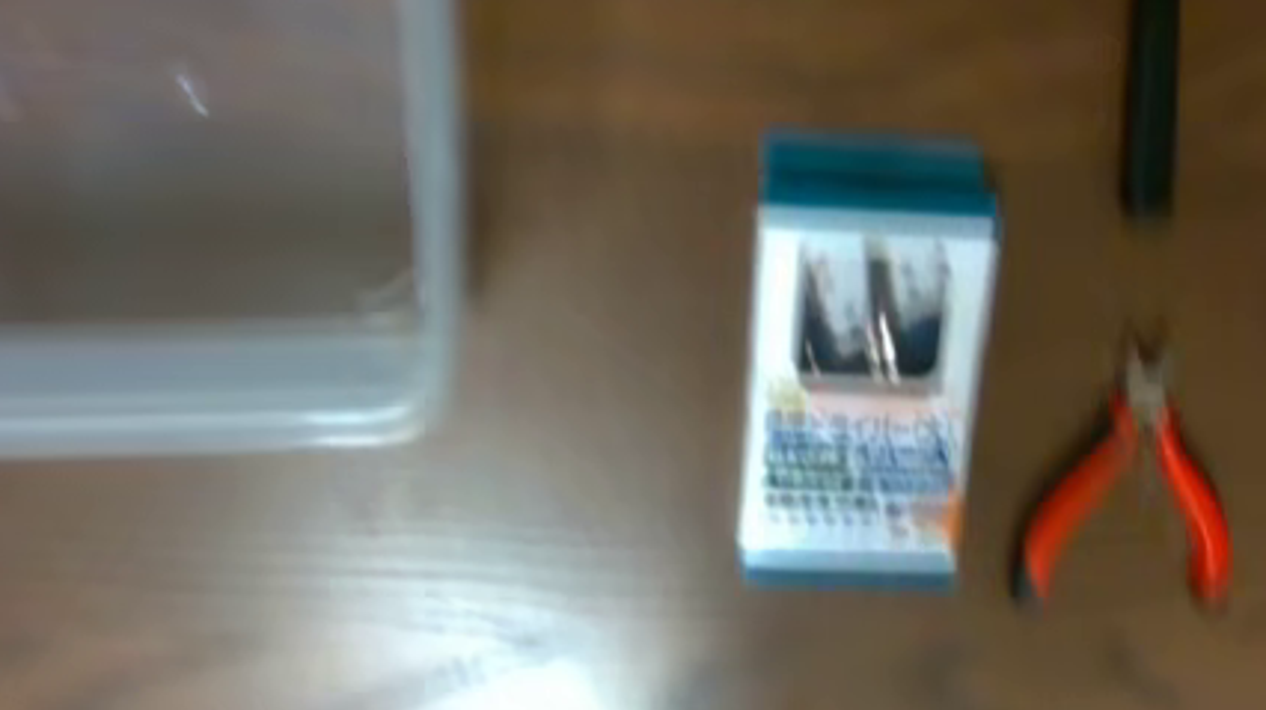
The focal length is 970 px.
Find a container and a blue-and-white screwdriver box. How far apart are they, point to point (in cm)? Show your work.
Container: at (111, 248), depth ~ 32.0 cm
Blue-and-white screwdriver box: at (878, 215), depth ~ 30.7 cm
Difference in the image plane ~ 25.3 cm
Depth difference = 32.0 - 30.7 = 1.3 cm
Straight-line distance = sqrt(difference in the image plane**2 + depth difference**2) = sqrt(25.3**2 + 1.3**2) = 25.3 cm
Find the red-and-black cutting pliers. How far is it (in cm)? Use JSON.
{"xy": [1142, 405], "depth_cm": 33.9}
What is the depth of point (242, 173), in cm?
31.5
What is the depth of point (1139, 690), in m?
0.381
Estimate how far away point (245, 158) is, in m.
0.314
